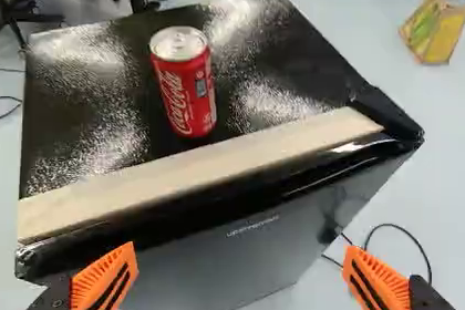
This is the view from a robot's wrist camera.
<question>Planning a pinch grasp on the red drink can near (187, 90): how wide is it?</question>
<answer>The red drink can near (187, 90): about 0.055 metres.</answer>
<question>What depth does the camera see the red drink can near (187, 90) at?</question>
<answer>It's roughly 0.267 metres from the lens.</answer>
